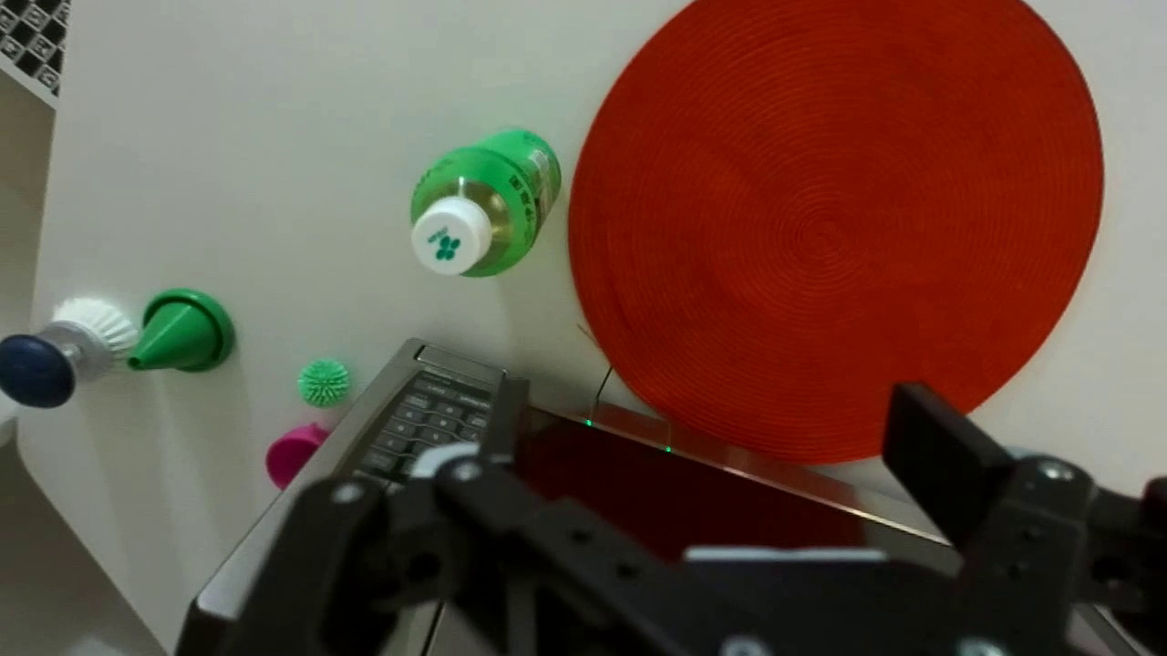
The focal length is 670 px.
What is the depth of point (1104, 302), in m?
0.492
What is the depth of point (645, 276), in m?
0.496
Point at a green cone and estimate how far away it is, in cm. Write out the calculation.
Pixel: (186, 333)
Edges: (180, 371), (182, 289)
Size in pixels = sqrt((182 - 180)^2 + (371 - 289)^2) = 82 px
True size: about 6.2 cm
Distance from the camera = focal length * true size / size in pixels = 670 * 6.2 / 82 = 50.7 cm
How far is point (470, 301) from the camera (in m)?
0.511
